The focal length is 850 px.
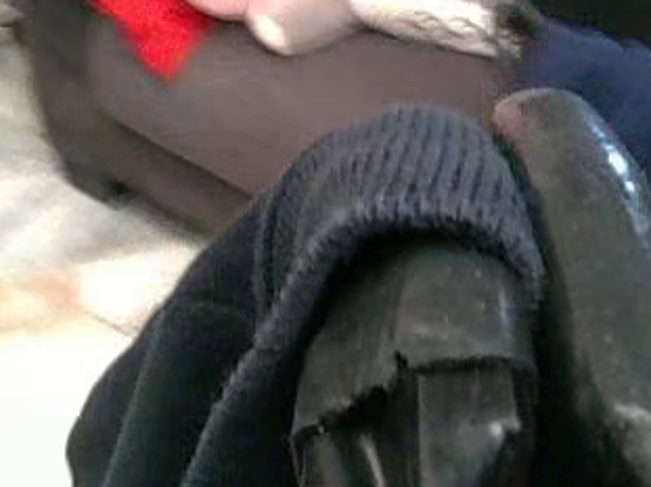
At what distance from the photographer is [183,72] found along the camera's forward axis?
1.144 meters

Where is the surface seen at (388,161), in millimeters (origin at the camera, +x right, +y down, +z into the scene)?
(5, -7, 67)

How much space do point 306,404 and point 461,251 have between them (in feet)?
0.052

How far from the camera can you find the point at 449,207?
0.063m

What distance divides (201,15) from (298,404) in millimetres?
1124

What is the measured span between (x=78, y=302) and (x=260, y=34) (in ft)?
1.703

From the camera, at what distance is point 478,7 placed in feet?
3.410

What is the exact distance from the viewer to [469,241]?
0.063 meters

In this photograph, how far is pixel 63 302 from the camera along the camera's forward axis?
131.1 centimetres

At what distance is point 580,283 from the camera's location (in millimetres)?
63

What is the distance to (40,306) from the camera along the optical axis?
1.304 m

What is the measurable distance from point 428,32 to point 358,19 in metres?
0.093

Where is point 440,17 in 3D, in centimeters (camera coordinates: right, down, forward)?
(14.7, -28.9, 105.6)

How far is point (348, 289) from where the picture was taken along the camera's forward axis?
0.210 feet

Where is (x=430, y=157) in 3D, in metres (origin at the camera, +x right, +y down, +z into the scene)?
(0.008, -0.007, 0.068)

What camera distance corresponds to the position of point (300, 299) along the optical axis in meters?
0.066
